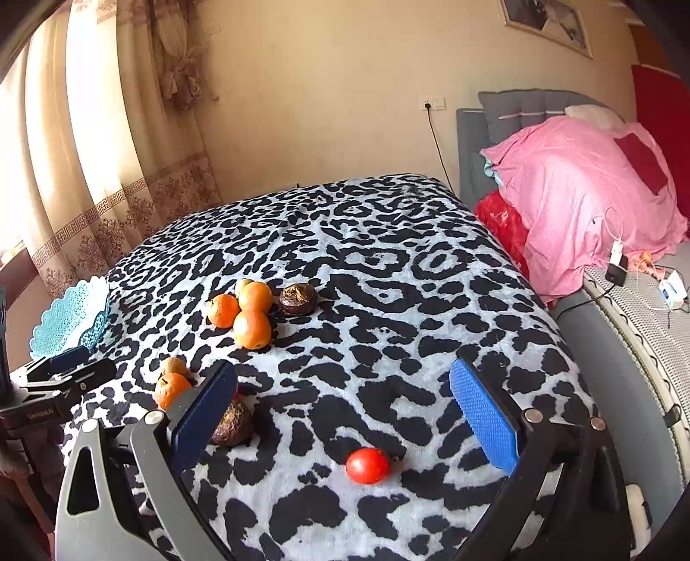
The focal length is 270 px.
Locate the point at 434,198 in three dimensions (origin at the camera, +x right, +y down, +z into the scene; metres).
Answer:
(0.165, -0.156, 0.441)

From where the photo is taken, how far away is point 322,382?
21.0 cm

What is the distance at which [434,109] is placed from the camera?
1379mm

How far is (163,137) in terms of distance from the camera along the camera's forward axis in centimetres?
103.4

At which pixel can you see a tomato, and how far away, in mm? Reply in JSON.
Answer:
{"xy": [368, 465], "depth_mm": 132}

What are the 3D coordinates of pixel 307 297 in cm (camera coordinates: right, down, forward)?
(-3.6, 1.3, 27.1)

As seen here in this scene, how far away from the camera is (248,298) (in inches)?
10.64

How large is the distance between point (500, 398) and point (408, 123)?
177.6 centimetres

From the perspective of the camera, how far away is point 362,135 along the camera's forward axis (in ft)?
4.92

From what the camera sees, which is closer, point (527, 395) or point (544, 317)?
point (527, 395)

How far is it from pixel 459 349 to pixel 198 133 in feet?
6.26

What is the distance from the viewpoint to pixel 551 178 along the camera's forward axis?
77.7 centimetres

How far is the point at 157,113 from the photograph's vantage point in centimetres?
94.4

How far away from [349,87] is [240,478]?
5.916 feet

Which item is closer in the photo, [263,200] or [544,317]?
[544,317]

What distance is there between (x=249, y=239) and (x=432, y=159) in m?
1.54

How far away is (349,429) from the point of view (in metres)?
0.17

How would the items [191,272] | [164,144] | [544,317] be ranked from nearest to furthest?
[544,317] < [191,272] < [164,144]
